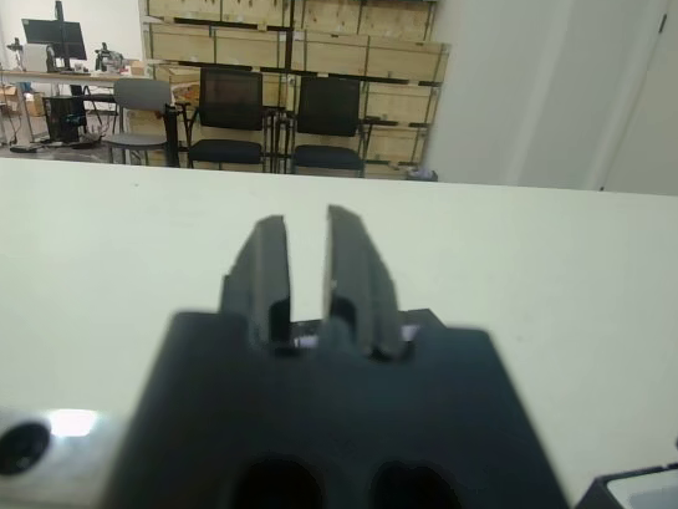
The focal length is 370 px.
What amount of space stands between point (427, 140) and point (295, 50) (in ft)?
3.524

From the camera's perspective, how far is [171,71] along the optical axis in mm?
2351

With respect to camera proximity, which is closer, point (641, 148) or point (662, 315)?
point (662, 315)

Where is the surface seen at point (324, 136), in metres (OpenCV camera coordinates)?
(-0.102, -0.796, 2.464)

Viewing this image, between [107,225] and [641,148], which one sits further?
[641,148]

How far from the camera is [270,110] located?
2.387m

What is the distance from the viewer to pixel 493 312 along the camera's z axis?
0.315 metres

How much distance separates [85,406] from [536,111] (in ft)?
8.701

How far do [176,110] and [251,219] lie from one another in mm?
1864

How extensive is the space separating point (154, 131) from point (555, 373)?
238.8cm

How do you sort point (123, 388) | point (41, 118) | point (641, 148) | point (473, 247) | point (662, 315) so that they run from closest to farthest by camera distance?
point (123, 388) < point (662, 315) < point (473, 247) < point (641, 148) < point (41, 118)

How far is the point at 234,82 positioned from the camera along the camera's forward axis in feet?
7.163

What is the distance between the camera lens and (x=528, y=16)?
84.66 inches

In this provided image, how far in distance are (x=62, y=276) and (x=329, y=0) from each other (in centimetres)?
261.1

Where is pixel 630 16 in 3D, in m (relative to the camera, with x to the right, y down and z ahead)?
(1.576, -1.289, 2.062)

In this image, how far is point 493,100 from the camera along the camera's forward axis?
2361mm

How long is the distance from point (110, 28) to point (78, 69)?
15.70 inches

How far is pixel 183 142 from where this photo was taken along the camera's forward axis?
215.7cm

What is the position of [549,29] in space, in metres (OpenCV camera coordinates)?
(1.181, -1.271, 2.151)

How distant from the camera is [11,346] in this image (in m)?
0.213

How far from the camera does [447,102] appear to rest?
8.029 feet

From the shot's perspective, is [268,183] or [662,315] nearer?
[662,315]

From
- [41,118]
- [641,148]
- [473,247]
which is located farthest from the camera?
[41,118]
